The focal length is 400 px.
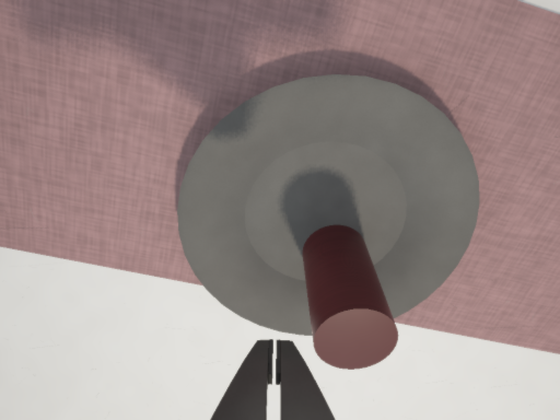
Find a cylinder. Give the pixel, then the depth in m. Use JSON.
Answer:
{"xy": [346, 300], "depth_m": 0.191}

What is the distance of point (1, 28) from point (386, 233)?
23.7cm

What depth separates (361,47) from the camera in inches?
8.02

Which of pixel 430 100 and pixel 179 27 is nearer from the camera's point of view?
pixel 179 27

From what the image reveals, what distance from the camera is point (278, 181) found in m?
0.235

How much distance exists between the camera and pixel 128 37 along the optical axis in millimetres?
199

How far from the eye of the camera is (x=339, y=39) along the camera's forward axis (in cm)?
20.2

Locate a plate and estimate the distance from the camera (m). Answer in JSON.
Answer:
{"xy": [323, 179], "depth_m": 0.235}

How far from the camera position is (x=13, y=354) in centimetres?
30.9

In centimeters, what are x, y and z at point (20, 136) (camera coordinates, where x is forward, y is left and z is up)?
(22.2, 14.5, 4.1)

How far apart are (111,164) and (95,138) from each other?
0.055ft

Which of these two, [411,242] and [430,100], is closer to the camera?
[430,100]

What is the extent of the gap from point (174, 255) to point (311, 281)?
98 mm

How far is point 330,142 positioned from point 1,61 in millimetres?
176

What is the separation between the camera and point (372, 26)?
0.199m

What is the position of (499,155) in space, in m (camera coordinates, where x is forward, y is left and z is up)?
(0.235, -0.129, 0.032)

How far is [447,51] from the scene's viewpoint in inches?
8.10

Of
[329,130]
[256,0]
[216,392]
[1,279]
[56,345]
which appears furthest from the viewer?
[216,392]

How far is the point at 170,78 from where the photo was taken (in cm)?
20.9
